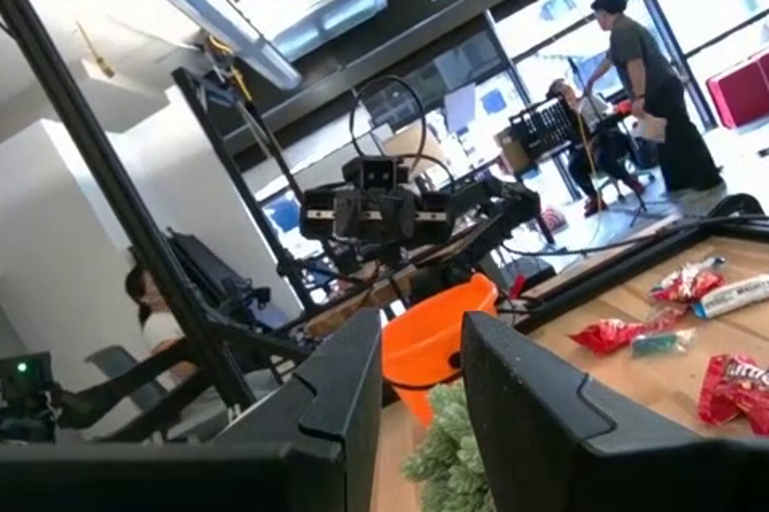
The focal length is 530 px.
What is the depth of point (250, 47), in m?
4.18
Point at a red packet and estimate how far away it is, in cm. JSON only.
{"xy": [747, 390], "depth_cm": 37.7}
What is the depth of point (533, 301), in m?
0.79
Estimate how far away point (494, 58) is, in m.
4.76
